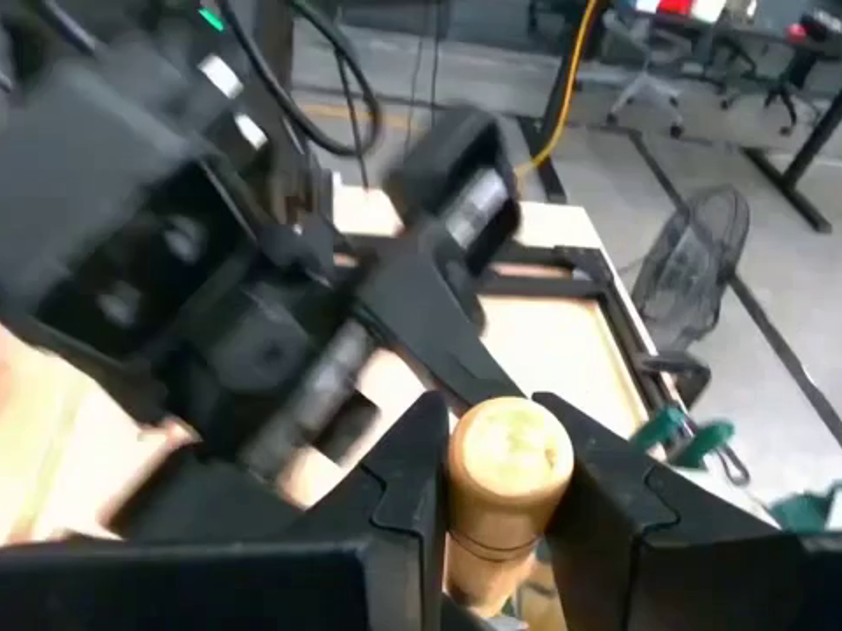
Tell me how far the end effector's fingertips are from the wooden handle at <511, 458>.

30 mm

